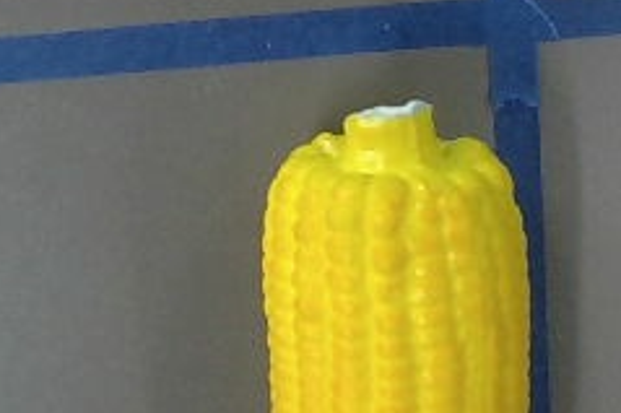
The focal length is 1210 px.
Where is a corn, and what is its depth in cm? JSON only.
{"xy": [396, 232], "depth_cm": 21.5}
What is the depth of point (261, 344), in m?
0.264
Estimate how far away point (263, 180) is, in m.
0.258
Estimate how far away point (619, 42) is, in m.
0.255
